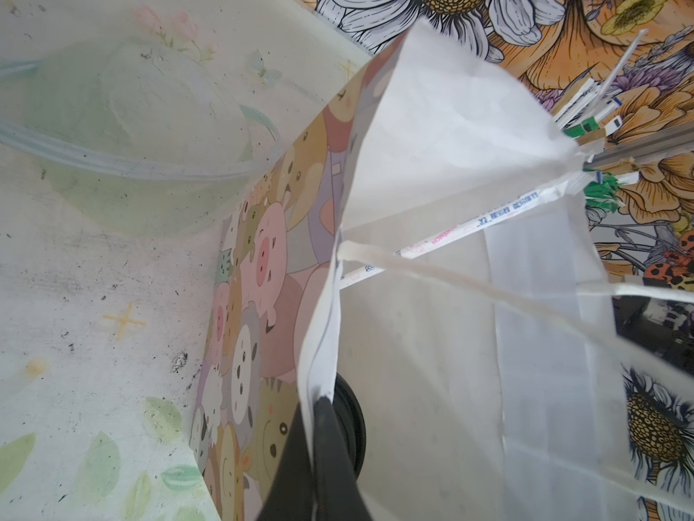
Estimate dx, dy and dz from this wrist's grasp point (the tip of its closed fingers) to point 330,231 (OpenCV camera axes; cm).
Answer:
(0.5, -5.7, -0.1)

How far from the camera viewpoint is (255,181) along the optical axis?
1.040 feet

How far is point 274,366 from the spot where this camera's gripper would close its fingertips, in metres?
0.026

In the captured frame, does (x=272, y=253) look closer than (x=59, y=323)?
Yes

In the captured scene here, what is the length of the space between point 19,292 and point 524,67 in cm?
72.1

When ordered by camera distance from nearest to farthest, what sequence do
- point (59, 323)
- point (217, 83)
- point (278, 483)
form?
point (278, 483), point (59, 323), point (217, 83)

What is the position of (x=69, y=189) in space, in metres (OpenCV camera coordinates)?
(-0.233, -0.056, 0.219)

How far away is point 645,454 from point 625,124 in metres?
0.588

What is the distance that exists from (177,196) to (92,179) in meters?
0.068

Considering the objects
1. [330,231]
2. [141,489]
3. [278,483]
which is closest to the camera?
[278,483]

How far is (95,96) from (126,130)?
3.5 cm

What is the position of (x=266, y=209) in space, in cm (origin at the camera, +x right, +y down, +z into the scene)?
(-4.8, -2.8, 16.4)

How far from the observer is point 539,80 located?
549mm

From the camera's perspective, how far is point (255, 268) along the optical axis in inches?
6.38

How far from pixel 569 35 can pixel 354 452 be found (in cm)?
61.4

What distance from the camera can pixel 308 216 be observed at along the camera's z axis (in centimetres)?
10.7

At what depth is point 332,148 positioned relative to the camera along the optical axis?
93mm

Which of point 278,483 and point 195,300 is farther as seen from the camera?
point 195,300

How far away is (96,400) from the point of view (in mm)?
217

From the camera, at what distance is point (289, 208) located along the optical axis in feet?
0.423

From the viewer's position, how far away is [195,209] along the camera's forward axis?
0.277 metres

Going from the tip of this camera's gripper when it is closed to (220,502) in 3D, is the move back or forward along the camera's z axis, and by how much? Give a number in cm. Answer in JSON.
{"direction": "forward", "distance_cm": 5.3}

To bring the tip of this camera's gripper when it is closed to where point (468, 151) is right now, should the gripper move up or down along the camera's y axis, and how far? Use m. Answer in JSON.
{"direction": "up", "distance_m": 0.089}

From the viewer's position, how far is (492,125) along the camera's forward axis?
10.6 cm

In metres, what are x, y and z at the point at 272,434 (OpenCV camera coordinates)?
(-0.027, 0.058, 0.104)

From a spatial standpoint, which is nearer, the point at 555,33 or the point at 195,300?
the point at 195,300

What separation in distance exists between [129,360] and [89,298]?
5.8cm
